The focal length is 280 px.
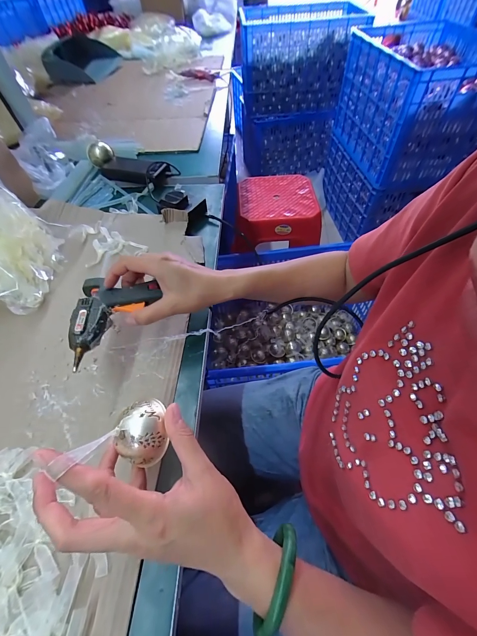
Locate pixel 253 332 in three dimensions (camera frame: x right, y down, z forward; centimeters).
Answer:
(6.6, 6.3, 118.8)

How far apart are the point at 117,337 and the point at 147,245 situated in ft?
0.635

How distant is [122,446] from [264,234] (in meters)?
0.948

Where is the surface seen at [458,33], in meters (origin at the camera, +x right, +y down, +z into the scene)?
(1.077, -1.392, 1.361)

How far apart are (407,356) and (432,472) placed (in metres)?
0.091

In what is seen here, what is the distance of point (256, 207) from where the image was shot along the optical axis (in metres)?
1.093

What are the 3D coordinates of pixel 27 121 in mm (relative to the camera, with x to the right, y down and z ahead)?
(-476, -443, 626)

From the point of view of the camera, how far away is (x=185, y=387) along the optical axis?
36.4 centimetres

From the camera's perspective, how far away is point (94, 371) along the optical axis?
0.375 meters

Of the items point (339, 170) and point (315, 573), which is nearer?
point (315, 573)

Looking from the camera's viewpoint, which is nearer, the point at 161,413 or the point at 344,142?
the point at 161,413

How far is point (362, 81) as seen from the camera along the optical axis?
1.377 metres

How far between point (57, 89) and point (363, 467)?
159.3cm

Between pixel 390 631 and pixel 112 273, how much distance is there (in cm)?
43.1

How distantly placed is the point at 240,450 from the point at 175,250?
2.264 feet

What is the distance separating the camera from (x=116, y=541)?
7.67 inches

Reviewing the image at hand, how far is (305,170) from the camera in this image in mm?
2255

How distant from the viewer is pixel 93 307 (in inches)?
13.25

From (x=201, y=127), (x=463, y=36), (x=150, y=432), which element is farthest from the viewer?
(x=463, y=36)

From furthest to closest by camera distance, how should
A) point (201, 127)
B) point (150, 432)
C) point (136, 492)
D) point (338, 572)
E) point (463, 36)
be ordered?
point (463, 36) > point (201, 127) > point (338, 572) > point (150, 432) > point (136, 492)

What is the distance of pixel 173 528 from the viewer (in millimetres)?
194

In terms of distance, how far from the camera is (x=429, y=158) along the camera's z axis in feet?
4.028
